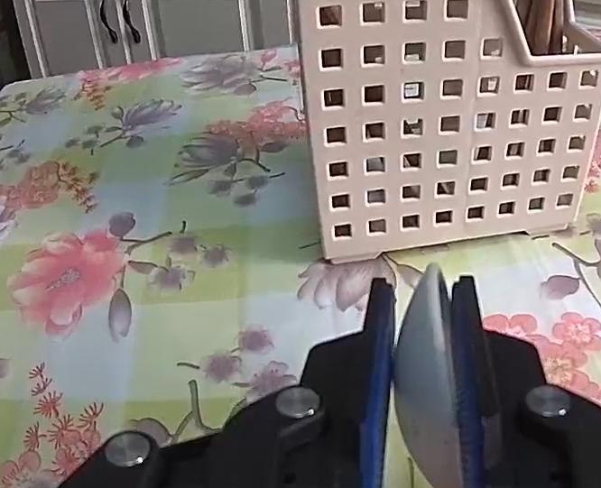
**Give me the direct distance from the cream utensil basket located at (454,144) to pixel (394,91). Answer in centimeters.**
4.1 cm.

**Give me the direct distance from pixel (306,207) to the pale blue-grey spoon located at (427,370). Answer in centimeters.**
23.0 cm.

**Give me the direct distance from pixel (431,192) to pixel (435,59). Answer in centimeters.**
7.0 cm.

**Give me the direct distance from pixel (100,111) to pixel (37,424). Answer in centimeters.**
30.7 cm.

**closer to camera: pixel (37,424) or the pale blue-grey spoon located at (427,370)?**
The pale blue-grey spoon located at (427,370).

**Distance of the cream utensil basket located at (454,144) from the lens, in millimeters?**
243 mm.

